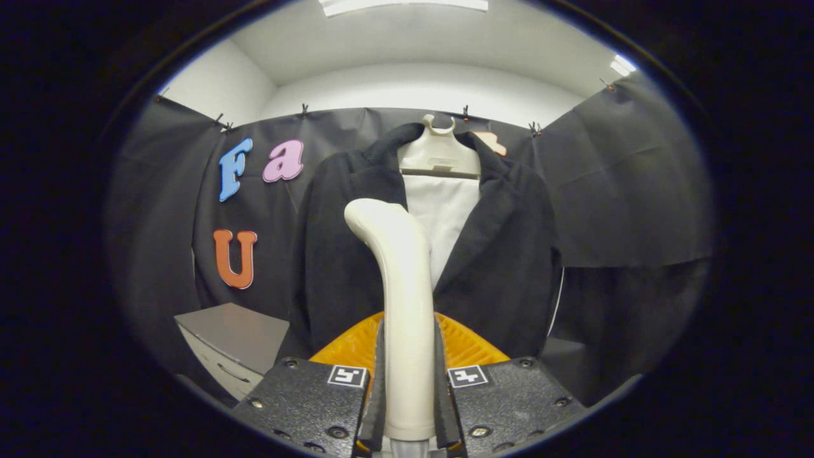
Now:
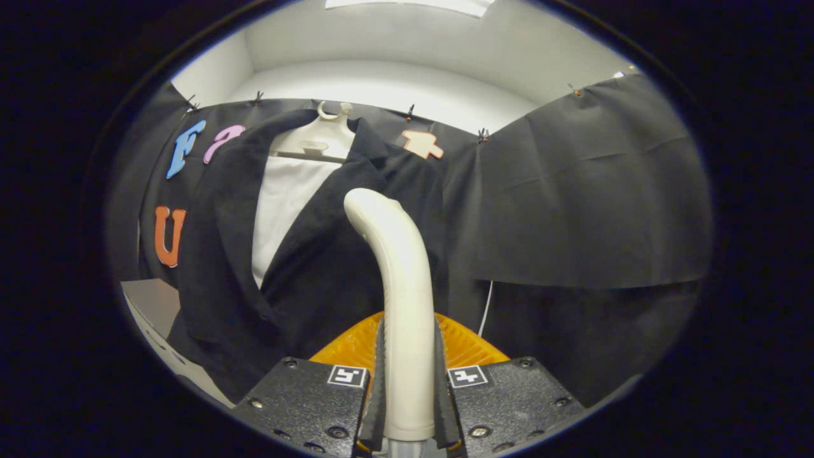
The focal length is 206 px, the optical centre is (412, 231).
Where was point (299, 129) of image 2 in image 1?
[412, 145]
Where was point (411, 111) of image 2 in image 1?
[466, 111]
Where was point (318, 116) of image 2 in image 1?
[425, 130]
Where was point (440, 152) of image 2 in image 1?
[504, 150]
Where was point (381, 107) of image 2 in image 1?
[437, 110]
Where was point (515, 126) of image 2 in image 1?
[566, 120]
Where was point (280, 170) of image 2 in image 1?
[422, 190]
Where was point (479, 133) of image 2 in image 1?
[531, 127]
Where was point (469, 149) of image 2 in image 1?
[526, 143]
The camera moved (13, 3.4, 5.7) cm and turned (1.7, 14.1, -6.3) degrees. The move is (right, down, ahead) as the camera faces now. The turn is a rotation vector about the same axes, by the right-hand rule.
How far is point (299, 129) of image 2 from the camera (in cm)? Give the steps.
In image 1: (412, 145)
Lens distortion: too large to triangulate
Depth by eye ≈ 25.5 cm
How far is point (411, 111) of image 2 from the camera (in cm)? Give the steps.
In image 1: (466, 111)
Lens distortion: too large to triangulate
Depth by eye ≈ 80.6 cm
